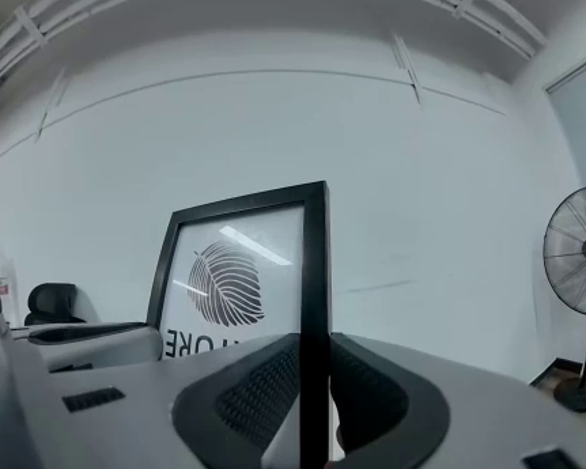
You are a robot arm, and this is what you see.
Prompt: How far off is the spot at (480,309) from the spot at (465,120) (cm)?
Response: 116 centimeters.

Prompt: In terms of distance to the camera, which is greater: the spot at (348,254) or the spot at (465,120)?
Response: The spot at (465,120).

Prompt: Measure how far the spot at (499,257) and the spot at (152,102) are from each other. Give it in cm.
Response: 208 centimeters.

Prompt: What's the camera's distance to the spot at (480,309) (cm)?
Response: 80 centimeters.

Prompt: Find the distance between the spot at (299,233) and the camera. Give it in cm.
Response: 13 centimeters.

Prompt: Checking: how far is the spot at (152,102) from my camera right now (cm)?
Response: 86 centimeters.

